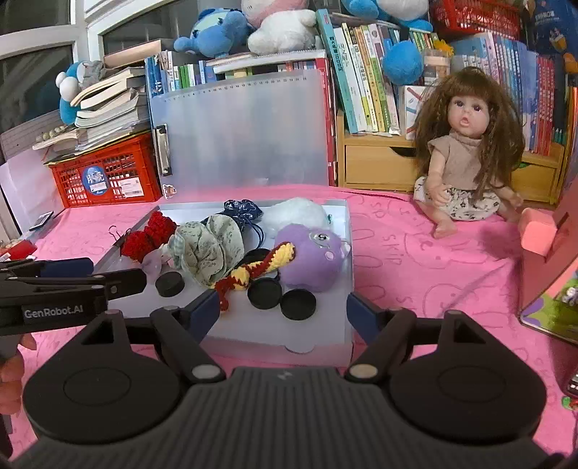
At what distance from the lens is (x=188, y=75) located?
423 millimetres

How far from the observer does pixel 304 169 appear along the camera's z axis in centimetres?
45.1

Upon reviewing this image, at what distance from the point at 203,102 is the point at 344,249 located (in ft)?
1.167

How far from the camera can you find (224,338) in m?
0.182

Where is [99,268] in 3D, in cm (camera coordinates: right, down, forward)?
(-23.2, 4.9, 27.6)

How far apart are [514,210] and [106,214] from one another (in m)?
0.770

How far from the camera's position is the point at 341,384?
52 millimetres

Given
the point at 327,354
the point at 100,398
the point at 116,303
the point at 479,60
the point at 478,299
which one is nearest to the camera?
the point at 100,398

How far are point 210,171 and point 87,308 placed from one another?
387 millimetres

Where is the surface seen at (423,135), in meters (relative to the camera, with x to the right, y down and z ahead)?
(0.212, -0.144, 0.358)

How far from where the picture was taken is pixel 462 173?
32.6 cm

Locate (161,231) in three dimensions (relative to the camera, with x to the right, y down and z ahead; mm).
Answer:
(-156, 2, 314)

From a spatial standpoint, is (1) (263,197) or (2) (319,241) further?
(1) (263,197)

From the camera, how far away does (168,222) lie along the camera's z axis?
0.320 m

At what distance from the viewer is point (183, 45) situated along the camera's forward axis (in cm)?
40.6

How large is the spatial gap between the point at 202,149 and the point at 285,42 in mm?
244

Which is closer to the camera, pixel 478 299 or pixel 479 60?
pixel 478 299

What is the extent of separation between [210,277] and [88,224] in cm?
39.3

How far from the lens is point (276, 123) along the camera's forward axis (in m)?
0.427

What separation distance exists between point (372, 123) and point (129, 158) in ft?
1.610

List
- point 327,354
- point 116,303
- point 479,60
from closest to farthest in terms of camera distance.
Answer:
point 327,354 < point 116,303 < point 479,60

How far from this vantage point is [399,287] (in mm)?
253

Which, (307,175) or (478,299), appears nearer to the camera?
(478,299)
